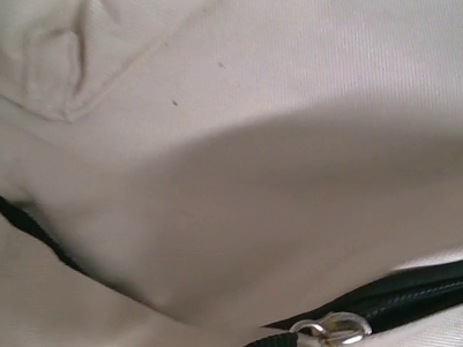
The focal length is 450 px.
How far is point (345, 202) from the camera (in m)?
0.162
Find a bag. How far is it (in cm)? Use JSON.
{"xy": [247, 151], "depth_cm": 15.5}
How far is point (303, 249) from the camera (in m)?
0.155
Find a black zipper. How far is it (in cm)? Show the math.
Position in the image: (409, 295)
Edges: (416, 268), (431, 314)
Size in pixels = √((431 - 416)² + (314 - 268)²) = 48 px
True size ≈ 1.2 cm
Depth = focal length · true size / size in pixels = 450 · 1.2 / 48 = 11.2 cm
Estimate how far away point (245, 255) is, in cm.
15.3
